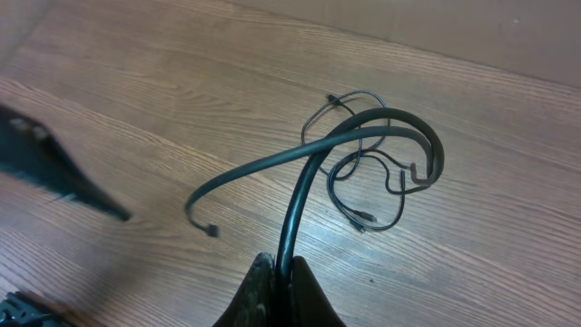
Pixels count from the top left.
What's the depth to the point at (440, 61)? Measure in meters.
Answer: 0.611 m
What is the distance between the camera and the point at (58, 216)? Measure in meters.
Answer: 0.584 m
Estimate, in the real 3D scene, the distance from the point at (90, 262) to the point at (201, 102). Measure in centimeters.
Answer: 37.7 cm
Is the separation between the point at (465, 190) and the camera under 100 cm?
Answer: yep
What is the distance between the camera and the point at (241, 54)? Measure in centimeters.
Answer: 67.1 cm
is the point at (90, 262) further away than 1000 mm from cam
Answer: nope
